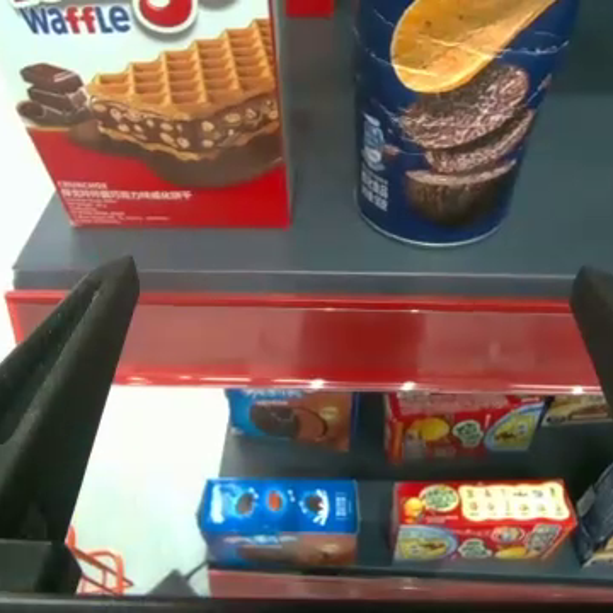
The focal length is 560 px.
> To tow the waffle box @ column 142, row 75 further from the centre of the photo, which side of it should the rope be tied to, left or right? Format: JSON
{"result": "left"}
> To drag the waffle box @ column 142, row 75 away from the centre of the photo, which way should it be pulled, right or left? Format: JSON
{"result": "left"}
